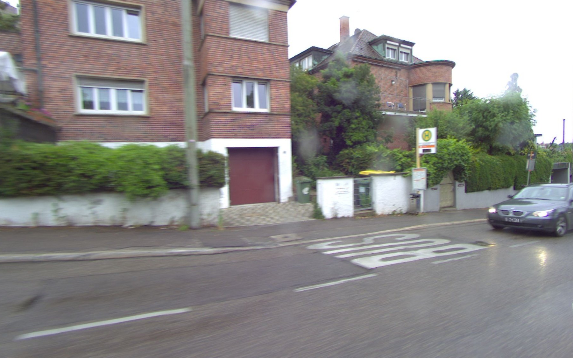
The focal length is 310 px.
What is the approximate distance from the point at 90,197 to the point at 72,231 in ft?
2.89

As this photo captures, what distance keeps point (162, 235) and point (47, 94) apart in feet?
25.7

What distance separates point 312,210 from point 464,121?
10959 millimetres

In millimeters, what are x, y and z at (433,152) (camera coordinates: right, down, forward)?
(6343, -1077, 13538)

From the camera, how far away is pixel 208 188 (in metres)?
8.67

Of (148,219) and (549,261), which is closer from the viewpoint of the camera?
(549,261)

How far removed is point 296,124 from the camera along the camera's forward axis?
637 inches

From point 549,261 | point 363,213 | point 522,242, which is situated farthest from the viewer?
point 363,213

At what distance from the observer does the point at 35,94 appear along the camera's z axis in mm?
11384

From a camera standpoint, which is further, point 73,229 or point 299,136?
point 299,136

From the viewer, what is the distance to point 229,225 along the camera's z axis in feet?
31.8

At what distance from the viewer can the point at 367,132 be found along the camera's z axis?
1723 cm

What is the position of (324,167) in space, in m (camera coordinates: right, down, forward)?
(2.26, -0.63, 18.45)

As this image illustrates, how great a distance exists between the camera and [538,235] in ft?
30.2

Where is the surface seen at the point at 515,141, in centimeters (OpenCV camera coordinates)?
(1444, -228, 1988)

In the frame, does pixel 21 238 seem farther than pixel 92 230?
No

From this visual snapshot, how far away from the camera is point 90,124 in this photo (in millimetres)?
12110

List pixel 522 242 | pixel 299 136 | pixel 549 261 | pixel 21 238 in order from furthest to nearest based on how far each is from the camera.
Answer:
pixel 299 136
pixel 522 242
pixel 21 238
pixel 549 261

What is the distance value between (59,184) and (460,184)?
15648 mm

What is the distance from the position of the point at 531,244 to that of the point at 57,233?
11.7 metres

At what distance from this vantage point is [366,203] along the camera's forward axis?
1209 centimetres

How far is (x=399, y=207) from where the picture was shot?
12.7 meters

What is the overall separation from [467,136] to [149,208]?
1694 cm
